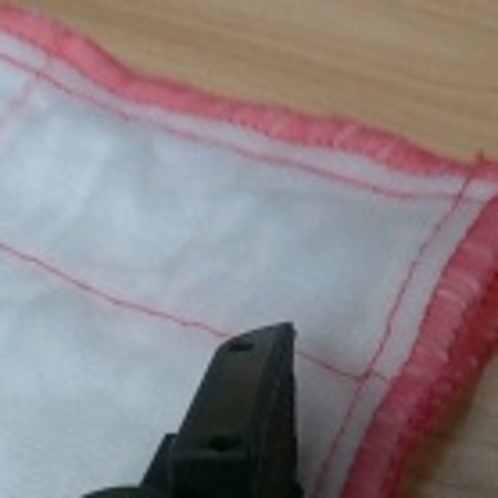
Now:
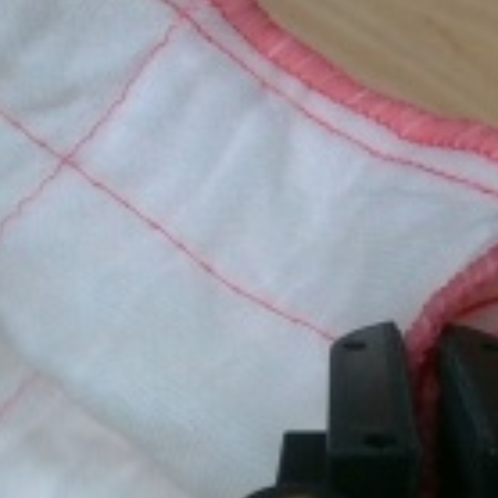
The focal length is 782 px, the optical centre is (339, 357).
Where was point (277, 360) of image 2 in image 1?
moved
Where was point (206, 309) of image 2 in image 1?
moved
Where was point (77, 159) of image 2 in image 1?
moved
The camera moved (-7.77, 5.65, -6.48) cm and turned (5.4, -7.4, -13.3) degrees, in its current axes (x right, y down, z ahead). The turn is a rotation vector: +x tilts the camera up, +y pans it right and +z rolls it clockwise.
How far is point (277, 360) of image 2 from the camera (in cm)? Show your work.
Match in image 1: it moved, so can't triangulate
Depth by eye ≈ 11.4 cm
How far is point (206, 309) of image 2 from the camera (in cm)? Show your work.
Match in image 1: it moved, so can't triangulate
Depth by eye ≈ 12.3 cm
